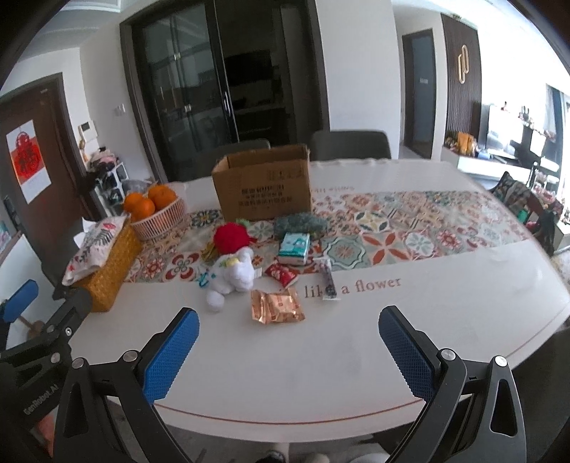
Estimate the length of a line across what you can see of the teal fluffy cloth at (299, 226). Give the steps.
Real size ≈ 12.1 cm
Endpoints: (273, 229), (327, 224)
Size in pixels = √((327 − 273)² + (229 − 224)²) = 54 px
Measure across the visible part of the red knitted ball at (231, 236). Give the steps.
Real size ≈ 7.7 cm
Endpoints: (214, 245), (246, 230)
Size in pixels = √((246 − 214)² + (245 − 230)²) = 35 px
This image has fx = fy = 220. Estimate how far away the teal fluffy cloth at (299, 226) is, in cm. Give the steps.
Distance = focal length × real size ÷ size in pixels = 220 × 12.1 ÷ 54 = 49.3 cm
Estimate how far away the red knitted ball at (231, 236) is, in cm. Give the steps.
Distance = focal length × real size ÷ size in pixels = 220 × 7.7 ÷ 35 = 48.4 cm
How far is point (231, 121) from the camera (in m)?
1.520
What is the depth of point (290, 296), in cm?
35.3
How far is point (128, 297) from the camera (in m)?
0.414
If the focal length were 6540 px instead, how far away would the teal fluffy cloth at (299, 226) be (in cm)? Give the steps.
Distance = focal length × real size ÷ size in pixels = 6540 × 12.1 ÷ 54 = 1465.4 cm
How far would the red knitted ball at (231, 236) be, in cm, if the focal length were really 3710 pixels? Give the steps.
Distance = focal length × real size ÷ size in pixels = 3710 × 7.7 ÷ 35 = 816.2 cm
